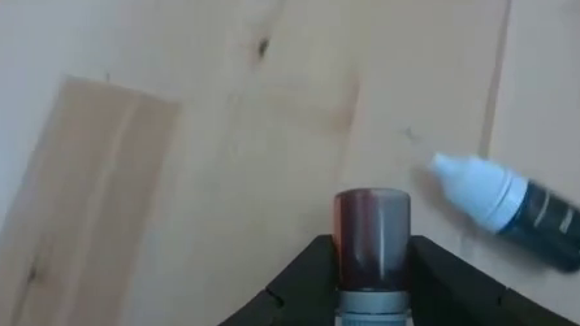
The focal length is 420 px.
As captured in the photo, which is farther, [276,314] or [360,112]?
[360,112]

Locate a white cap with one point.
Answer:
(481,190)

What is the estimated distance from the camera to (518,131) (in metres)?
0.13

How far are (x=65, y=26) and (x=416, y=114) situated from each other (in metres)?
0.12

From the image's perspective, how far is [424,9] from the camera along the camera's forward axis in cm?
14.2

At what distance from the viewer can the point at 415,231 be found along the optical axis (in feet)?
0.40

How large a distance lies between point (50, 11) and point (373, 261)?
0.13 metres

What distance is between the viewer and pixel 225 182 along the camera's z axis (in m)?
0.13

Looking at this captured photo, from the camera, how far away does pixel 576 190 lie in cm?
12.4

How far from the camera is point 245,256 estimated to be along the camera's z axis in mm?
123

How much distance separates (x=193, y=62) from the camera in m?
0.14

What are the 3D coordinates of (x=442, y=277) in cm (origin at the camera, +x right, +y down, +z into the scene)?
(2.9, 2.2, 7.7)

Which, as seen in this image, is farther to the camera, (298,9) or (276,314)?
(298,9)

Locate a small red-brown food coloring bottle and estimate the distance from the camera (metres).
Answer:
[371,231], 0.097 metres

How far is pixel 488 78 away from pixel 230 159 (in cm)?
8.8

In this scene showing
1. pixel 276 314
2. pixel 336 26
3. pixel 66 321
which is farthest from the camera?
pixel 336 26

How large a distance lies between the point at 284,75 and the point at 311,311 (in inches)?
3.45

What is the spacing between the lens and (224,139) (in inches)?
5.20

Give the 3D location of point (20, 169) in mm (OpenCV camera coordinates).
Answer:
(-79, 2, 132)
